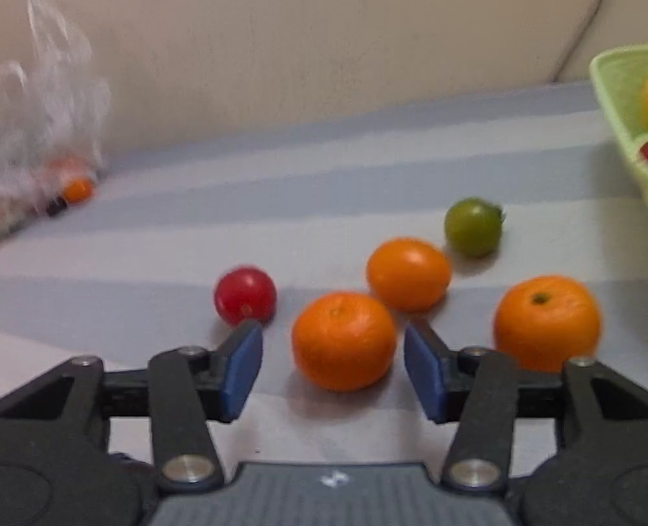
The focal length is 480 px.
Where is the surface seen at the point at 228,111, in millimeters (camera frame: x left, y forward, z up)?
(103, 496, 162)

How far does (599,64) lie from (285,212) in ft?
0.727

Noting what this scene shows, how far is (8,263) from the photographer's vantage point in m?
0.422

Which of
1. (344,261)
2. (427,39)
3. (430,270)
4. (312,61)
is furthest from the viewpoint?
(312,61)

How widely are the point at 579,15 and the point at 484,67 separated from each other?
0.326ft

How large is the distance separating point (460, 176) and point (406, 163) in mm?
49

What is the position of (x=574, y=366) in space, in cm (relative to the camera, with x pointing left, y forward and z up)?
(-4.9, 8.6, -2.1)

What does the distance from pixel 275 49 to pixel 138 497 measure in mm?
449

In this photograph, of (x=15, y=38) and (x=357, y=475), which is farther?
(x=15, y=38)

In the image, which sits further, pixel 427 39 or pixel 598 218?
pixel 427 39

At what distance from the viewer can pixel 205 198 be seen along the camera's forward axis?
38.4 cm

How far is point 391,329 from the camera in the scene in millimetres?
171

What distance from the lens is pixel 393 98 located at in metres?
0.433

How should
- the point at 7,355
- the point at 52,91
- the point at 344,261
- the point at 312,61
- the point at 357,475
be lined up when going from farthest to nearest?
the point at 52,91
the point at 312,61
the point at 7,355
the point at 344,261
the point at 357,475

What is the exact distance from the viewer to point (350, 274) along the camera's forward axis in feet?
0.799

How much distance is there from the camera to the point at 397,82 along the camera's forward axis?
42.2 cm

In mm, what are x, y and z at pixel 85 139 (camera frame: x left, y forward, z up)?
(284, 511, 142)

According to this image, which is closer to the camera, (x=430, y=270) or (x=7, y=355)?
(x=430, y=270)

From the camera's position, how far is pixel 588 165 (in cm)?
25.0

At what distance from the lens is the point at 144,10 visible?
440 millimetres

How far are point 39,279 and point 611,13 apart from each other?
537 mm

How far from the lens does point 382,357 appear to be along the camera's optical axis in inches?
6.62

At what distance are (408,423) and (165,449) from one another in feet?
0.382
